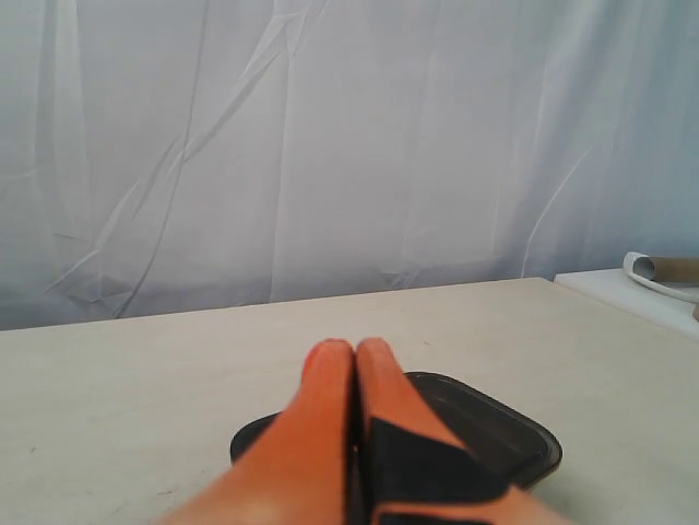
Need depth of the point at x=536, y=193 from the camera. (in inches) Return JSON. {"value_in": 43.2}
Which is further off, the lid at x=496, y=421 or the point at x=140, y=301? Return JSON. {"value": "point at x=140, y=301"}
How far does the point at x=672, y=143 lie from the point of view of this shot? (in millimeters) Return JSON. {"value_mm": 1258}
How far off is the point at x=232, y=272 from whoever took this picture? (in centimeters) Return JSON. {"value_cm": 82.6}
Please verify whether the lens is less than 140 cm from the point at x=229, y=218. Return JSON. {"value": true}
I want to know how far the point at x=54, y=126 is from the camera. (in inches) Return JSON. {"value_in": 25.3}
